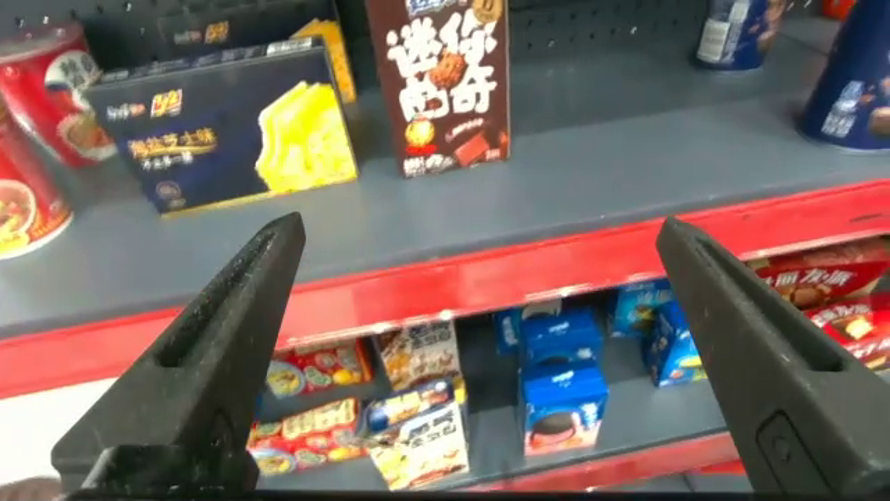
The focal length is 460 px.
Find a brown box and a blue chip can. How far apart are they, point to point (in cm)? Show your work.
Brown box: pixel (440, 36), depth ≈ 28.9 cm
Blue chip can: pixel (844, 120), depth ≈ 33.3 cm
Difference in the image plane ≈ 29.6 cm
Depth difference = 33.3 - 28.9 = 4.4 cm
Straight-line distance = √(difference in the image plane² + depth difference²) = √(29.6² + 4.4²) = 29.9 cm
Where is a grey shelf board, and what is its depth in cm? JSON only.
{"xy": [654, 138], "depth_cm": 37.8}
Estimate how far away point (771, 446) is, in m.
0.08
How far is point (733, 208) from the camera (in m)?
0.31
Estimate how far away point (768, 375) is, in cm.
8.1
